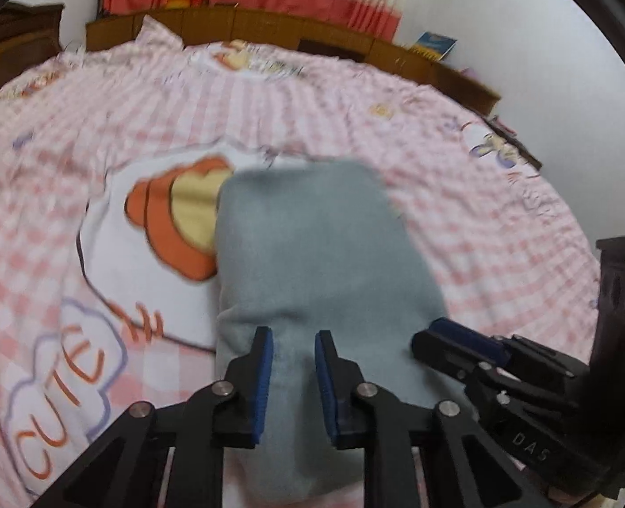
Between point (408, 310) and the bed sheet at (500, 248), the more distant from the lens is the bed sheet at (500, 248).
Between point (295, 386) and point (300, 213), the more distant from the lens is point (300, 213).
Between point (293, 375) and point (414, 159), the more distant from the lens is point (414, 159).
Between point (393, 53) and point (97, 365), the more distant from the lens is point (393, 53).
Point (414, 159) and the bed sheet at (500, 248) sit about 194mm from each other.
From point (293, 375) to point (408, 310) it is 80mm.
